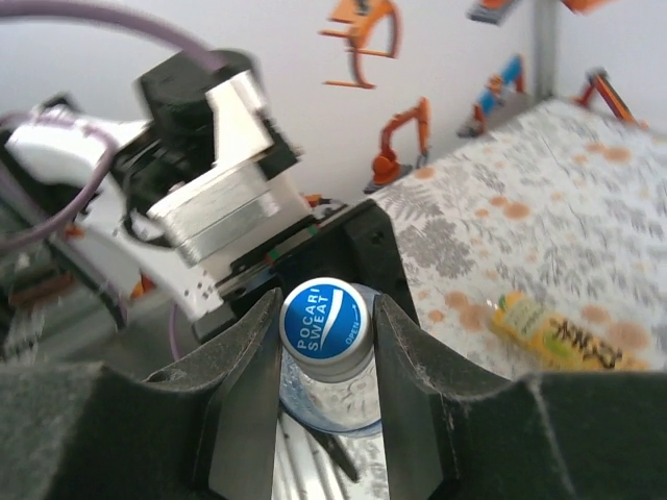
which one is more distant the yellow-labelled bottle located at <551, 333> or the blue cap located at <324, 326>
yellow-labelled bottle

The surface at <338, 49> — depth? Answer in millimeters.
723

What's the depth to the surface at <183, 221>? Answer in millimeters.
148

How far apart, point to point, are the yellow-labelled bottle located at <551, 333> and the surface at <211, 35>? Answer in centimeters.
64.3

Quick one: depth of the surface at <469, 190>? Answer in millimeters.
757

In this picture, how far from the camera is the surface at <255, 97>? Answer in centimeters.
15.5

